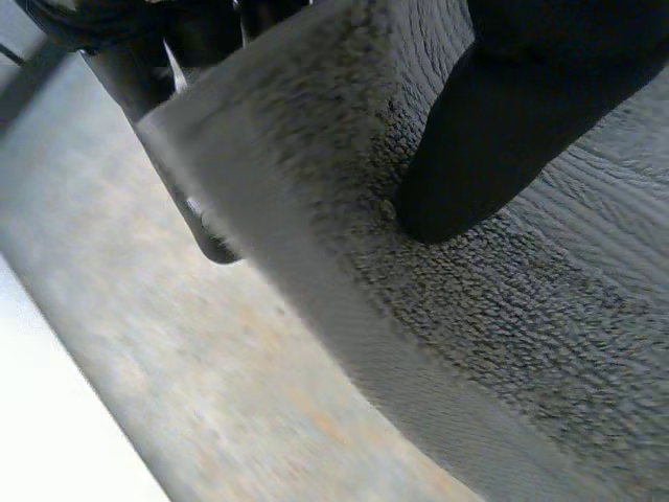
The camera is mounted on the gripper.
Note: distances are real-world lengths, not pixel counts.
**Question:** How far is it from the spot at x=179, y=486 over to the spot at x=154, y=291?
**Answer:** Roughly 30.9 cm.

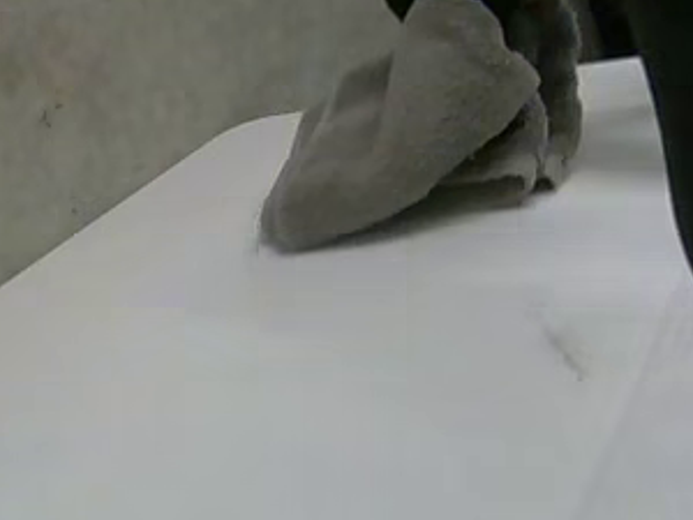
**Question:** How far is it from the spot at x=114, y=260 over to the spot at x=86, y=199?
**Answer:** Roughly 14.0 cm.

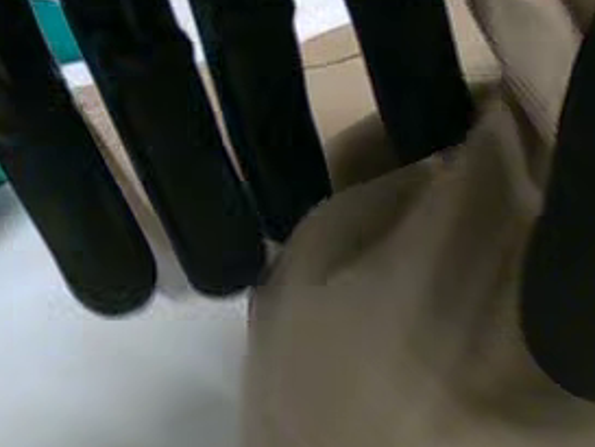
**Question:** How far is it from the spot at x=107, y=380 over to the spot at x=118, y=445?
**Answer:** Roughly 2.5 cm.

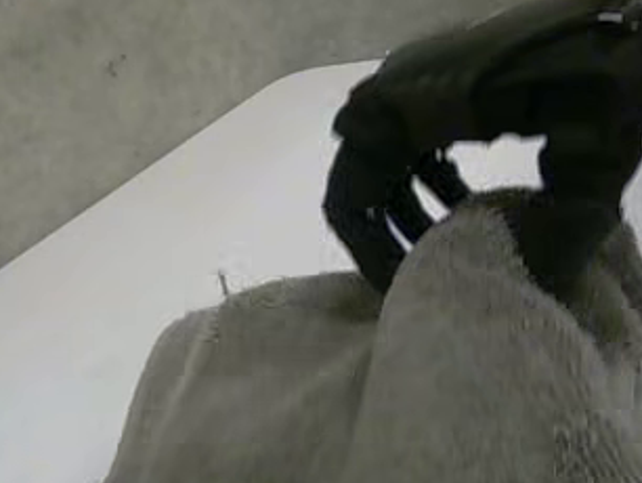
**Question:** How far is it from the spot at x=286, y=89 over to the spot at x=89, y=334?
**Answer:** Roughly 47.0 cm.

